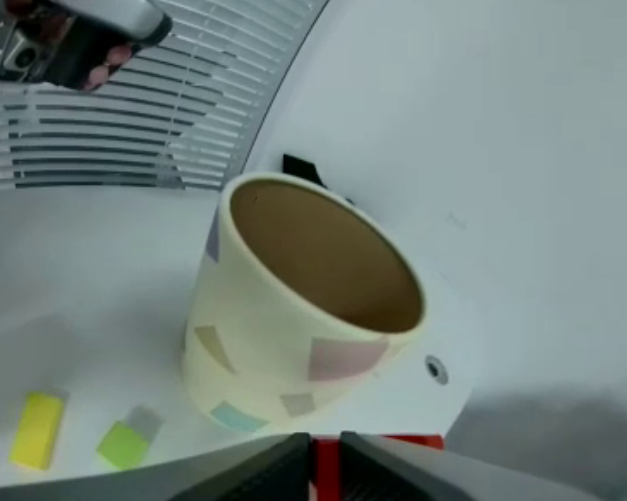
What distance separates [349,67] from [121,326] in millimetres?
576

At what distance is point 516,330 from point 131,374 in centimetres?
61.9

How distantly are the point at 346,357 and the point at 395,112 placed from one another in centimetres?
64.5

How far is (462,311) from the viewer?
0.49 m

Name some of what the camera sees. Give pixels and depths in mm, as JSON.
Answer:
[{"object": "block", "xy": [328, 474], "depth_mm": 83}]

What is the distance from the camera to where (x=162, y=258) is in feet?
1.11

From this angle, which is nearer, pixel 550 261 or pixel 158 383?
pixel 158 383

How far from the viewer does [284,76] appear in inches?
17.58

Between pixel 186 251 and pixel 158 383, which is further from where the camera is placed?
pixel 186 251

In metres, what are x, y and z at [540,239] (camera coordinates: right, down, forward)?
(0.420, -0.040, 0.393)

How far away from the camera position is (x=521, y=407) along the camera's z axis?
14.74 inches

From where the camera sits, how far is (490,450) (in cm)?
39.9

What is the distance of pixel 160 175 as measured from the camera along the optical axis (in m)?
0.47

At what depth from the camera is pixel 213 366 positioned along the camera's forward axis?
169 mm

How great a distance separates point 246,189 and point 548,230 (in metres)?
0.52

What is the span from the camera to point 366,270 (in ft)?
0.86

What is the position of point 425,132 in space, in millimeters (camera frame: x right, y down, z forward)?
(251, -279, 561)

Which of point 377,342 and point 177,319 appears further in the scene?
point 177,319
